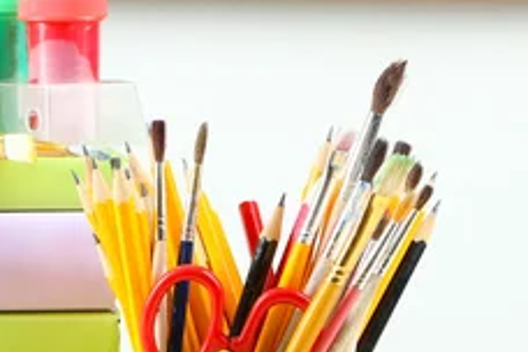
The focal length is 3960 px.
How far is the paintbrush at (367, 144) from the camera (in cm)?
142.6
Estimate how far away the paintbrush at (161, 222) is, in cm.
143.4
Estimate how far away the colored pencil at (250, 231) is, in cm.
147.5
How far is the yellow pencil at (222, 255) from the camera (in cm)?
144.4
